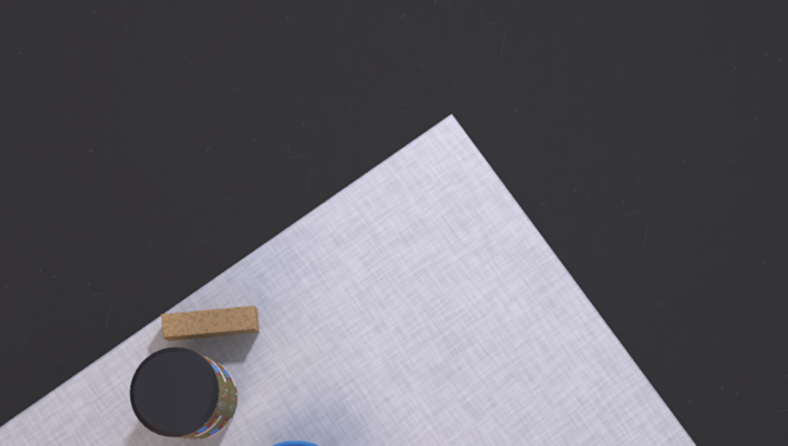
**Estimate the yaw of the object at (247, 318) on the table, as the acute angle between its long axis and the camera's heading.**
88 degrees

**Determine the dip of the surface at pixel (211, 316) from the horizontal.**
0 degrees

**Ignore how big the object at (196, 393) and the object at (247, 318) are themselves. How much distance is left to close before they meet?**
0.6 inches

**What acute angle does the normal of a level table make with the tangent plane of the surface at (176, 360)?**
90 degrees

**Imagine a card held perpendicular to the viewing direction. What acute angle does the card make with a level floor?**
10 degrees

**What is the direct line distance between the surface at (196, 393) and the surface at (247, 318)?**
4.5 inches

